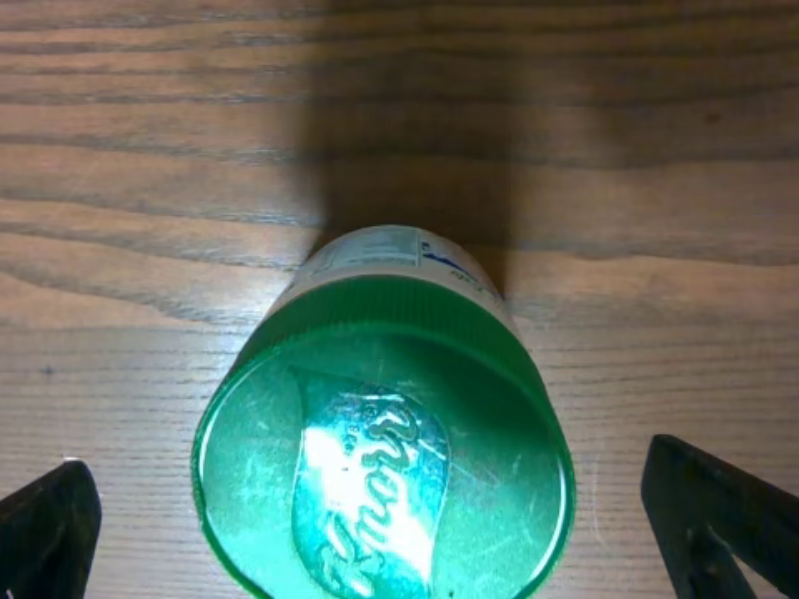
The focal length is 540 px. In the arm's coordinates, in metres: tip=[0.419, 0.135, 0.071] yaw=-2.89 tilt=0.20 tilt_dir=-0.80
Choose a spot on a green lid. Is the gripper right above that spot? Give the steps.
Green lid: at (385, 488)
Spot straight below the gripper: (355, 495)
Offset right in the image: about 0.005 m
Offset up in the image: about 0.004 m
Image right, in the arm's axes = (cos(yaw), sin(yaw)) = (cos(-2.89), sin(-2.89)) = (-0.969, -0.249)
Image up, in the arm's axes = (-sin(yaw), cos(yaw)) = (0.249, -0.969)
Move = offset right * image right + offset up * image up = 0.005 * (-0.969, -0.249) + 0.004 * (0.249, -0.969) = (-0.004, -0.005) m
New position = tip + move = (0.419, 0.135) + (-0.004, -0.005) = (0.415, 0.130) m
Length of the move = sqrt((-0.004)^2 + (-0.005)^2) = 0.006 m
Lined up (within 0.02 m)? 0.006 < 0.02, so yes
